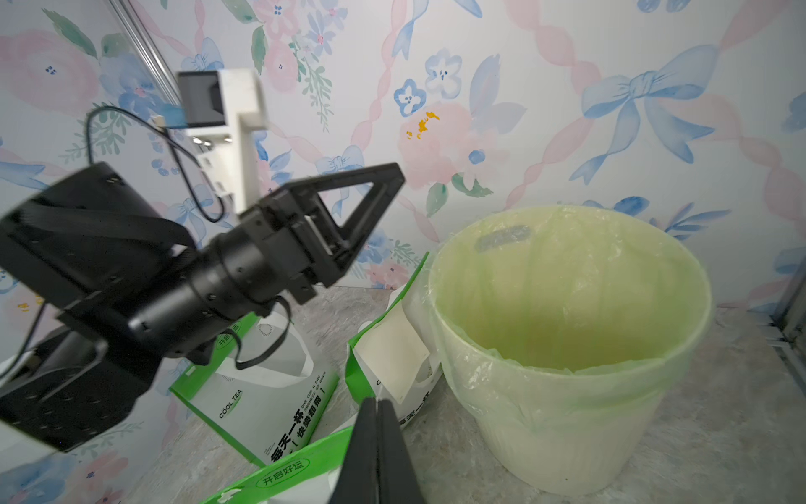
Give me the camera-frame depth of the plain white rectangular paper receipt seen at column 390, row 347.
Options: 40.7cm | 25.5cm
40.7cm
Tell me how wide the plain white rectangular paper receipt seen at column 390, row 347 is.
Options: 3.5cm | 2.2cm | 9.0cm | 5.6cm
9.0cm
